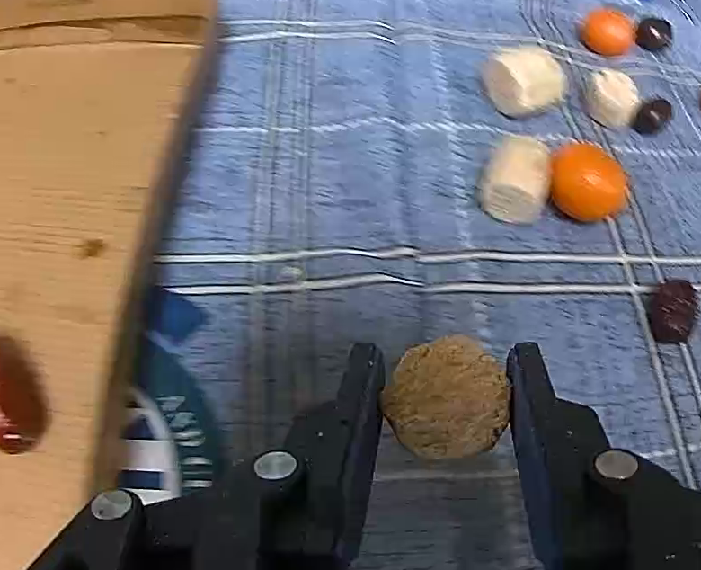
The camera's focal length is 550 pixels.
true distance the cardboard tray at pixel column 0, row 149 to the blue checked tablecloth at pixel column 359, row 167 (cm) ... 18.0
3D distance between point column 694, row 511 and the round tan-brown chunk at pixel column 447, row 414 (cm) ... 5.3
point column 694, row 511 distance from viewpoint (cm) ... 6.6
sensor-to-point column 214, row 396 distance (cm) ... 18.0
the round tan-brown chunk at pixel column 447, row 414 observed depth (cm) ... 10.8
